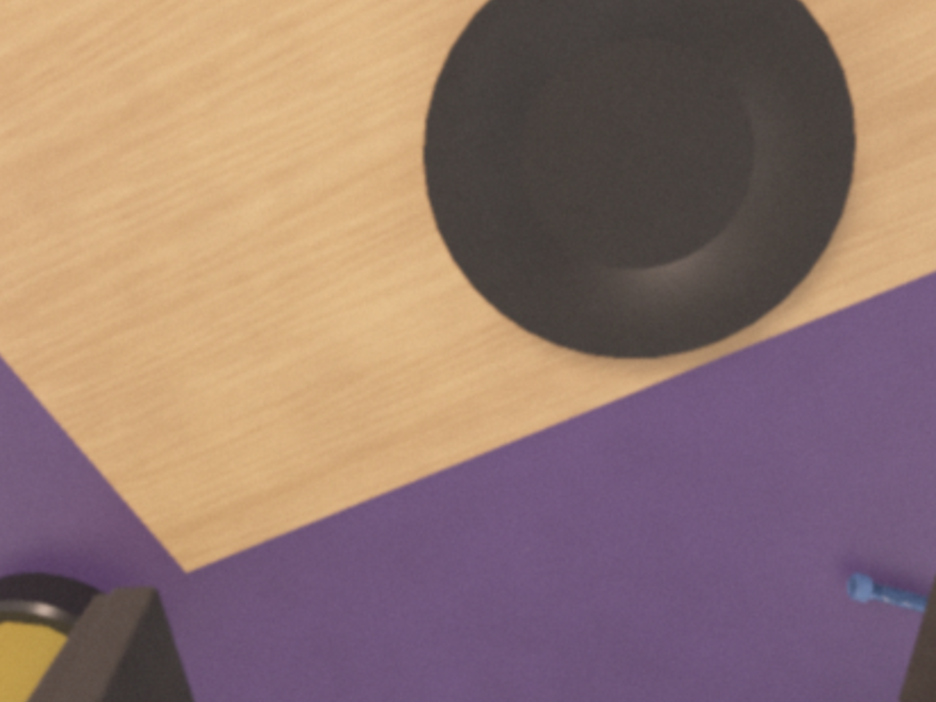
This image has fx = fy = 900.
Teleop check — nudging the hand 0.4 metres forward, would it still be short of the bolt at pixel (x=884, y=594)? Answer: No
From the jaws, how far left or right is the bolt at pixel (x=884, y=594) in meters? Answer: 0.16 to the right
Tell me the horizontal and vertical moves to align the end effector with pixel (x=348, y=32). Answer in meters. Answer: 0.07 to the left / 0.02 up
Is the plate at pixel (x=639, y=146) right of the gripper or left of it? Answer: right
